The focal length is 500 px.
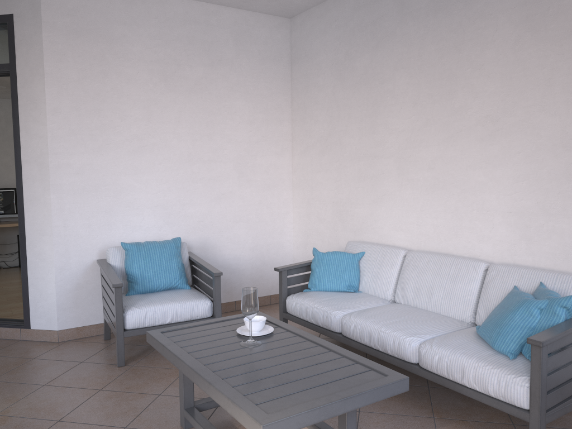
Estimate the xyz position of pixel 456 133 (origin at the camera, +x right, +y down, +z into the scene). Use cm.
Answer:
(117, -56, 341)

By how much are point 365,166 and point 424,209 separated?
2.40ft

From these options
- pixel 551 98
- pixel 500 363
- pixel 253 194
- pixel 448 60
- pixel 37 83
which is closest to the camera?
pixel 500 363

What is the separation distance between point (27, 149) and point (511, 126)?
3.54 metres

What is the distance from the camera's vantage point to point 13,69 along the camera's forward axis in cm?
388

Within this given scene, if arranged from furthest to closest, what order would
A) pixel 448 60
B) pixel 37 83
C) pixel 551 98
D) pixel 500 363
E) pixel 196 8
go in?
pixel 196 8 > pixel 37 83 > pixel 448 60 > pixel 551 98 > pixel 500 363

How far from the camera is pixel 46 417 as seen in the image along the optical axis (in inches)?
108

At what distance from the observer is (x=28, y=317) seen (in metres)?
4.03

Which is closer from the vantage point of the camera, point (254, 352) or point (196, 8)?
point (254, 352)

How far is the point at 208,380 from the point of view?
205cm

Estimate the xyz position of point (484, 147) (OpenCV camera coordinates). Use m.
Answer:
(1.29, -0.44, 3.24)

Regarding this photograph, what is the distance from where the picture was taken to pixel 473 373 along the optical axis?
7.96 feet

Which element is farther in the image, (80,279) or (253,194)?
(253,194)

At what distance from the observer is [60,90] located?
3.90 m

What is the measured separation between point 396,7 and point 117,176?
103 inches

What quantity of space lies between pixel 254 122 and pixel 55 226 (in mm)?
2047

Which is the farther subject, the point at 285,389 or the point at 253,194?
the point at 253,194

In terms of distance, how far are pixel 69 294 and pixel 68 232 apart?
0.51m

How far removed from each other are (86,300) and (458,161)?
311 centimetres

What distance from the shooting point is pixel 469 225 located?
11.0 feet

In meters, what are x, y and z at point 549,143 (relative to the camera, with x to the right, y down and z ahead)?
(1.53, -0.41, 2.87)

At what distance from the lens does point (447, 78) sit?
345 cm

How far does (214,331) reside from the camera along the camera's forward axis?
272cm
